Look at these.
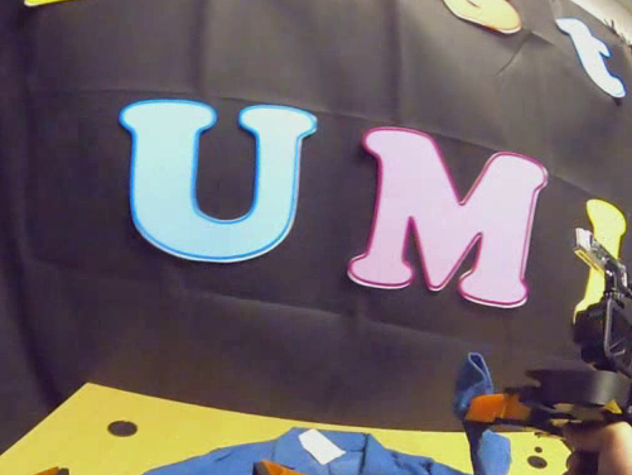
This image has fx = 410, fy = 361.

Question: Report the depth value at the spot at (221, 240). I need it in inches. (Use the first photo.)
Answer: Around 26.2 inches

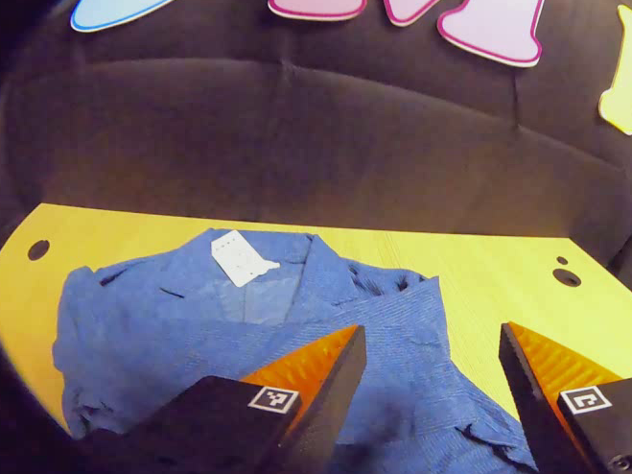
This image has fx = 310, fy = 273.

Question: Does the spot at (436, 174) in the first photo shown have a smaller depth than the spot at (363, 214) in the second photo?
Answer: No

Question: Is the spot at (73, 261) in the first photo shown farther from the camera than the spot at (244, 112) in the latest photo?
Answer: Yes

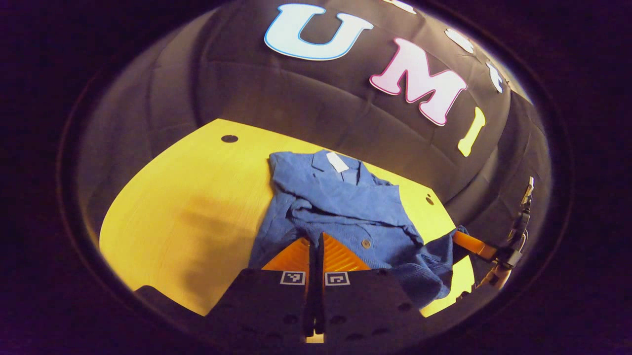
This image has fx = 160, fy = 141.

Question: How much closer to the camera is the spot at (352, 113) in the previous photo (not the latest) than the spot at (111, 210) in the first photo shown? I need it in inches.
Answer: 11.8 inches

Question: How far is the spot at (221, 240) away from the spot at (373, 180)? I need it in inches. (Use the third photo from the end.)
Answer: Around 11.4 inches

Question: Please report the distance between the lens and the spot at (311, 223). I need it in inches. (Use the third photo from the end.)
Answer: Around 27.1 inches

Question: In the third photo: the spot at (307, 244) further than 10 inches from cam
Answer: No

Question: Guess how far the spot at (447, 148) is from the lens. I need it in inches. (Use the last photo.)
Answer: Around 18.4 inches

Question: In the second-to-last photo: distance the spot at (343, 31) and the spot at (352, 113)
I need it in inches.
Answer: Around 4.6 inches

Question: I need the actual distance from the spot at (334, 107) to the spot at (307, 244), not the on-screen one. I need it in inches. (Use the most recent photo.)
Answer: Around 17.3 inches

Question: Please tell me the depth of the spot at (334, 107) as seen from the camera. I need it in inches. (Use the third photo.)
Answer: Around 16.8 inches

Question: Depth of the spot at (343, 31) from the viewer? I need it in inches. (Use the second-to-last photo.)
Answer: Around 10.8 inches

